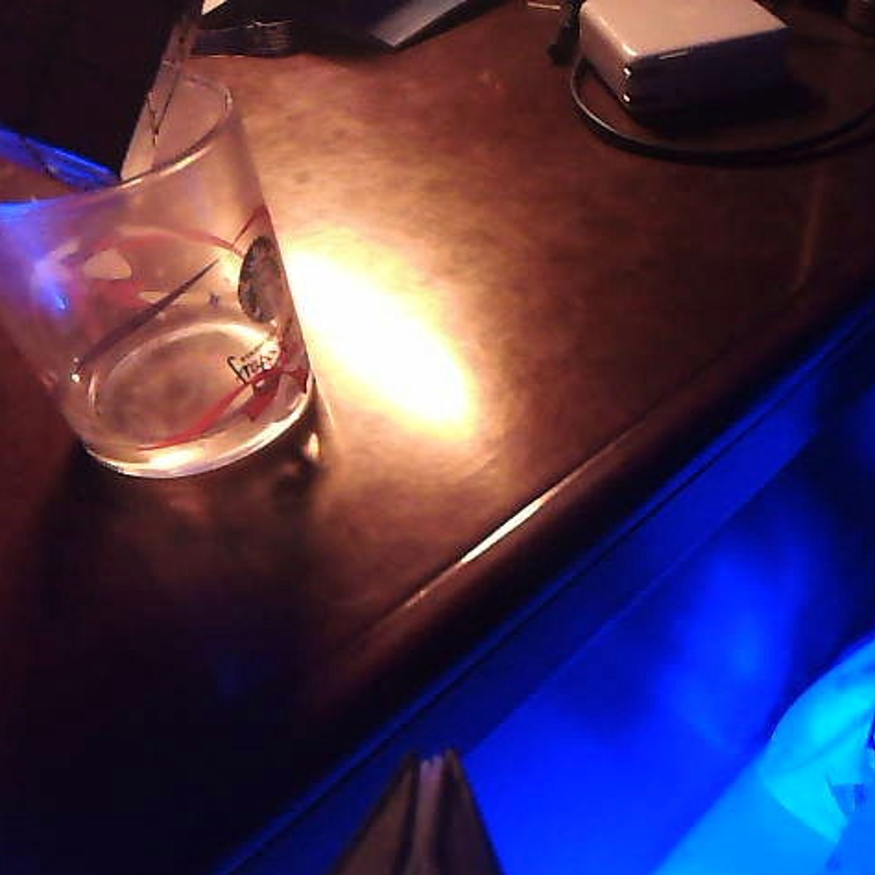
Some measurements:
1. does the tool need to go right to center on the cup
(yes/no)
no
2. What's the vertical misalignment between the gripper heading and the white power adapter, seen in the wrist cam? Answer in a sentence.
Moving 3.2 cm up aligns it.
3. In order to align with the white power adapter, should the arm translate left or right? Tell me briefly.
Right.
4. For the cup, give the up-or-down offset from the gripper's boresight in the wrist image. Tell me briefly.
A correction of 0.5 cm up.
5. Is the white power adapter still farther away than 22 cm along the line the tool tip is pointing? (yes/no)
yes
